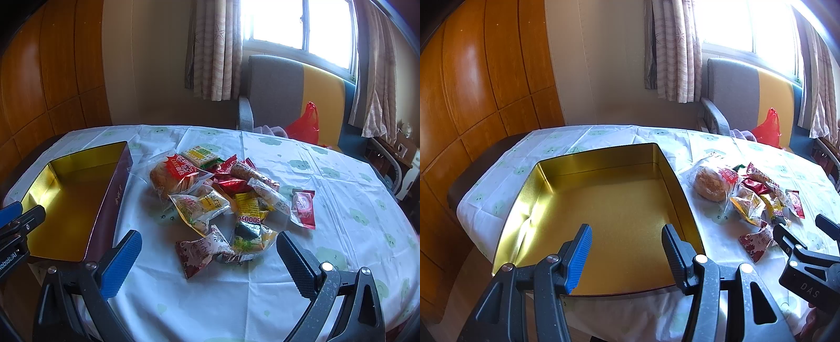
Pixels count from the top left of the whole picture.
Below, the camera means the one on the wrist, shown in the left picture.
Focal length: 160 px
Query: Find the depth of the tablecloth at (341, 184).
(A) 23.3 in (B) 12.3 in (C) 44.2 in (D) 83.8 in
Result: B
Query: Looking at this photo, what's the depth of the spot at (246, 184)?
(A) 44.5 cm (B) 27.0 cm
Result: B
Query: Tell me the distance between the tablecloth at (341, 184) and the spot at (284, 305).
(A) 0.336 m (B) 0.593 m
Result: A
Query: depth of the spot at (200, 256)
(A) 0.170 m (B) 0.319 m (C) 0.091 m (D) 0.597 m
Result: A
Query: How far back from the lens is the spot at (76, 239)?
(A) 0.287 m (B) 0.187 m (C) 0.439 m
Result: B
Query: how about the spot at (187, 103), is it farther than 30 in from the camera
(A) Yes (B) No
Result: A
